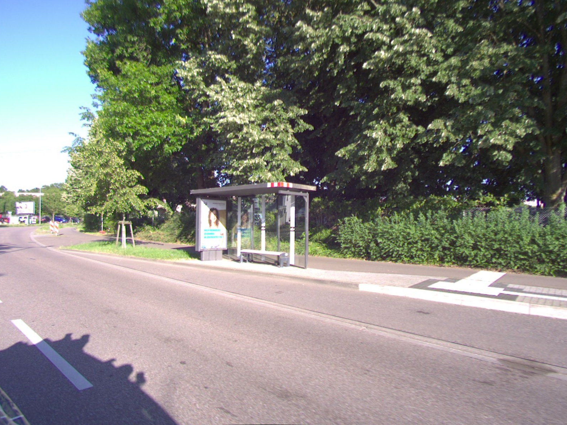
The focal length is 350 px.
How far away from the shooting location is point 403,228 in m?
12.2

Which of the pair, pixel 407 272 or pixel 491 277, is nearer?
pixel 491 277

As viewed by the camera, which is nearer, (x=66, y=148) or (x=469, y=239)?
(x=469, y=239)

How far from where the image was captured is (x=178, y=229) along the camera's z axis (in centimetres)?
2090

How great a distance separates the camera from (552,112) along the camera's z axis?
1190cm

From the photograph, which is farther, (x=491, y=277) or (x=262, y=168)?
(x=262, y=168)

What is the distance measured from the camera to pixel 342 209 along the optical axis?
50.1ft

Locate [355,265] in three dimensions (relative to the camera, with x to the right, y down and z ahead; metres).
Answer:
(2.31, 1.66, 11.47)

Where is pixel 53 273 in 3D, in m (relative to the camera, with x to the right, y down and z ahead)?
(-6.68, 1.73, 9.98)

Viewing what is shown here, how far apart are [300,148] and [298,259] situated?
519 cm

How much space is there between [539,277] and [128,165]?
15687 millimetres

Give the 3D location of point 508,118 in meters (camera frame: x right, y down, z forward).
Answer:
(5.68, -2.30, 9.20)

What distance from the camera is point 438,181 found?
46.2 feet

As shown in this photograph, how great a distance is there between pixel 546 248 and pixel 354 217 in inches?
225

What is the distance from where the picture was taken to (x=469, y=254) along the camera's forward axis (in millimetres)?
10626

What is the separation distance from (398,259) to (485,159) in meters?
4.69

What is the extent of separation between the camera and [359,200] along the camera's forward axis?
48.5ft

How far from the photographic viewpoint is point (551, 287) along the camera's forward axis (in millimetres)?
7500

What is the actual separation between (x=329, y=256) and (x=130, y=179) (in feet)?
32.0

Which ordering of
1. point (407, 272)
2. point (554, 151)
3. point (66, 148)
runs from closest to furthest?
point (407, 272)
point (554, 151)
point (66, 148)

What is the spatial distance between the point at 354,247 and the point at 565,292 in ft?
22.0

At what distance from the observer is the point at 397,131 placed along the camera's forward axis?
1072 centimetres

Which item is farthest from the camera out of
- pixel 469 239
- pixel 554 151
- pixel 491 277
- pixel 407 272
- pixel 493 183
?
pixel 493 183
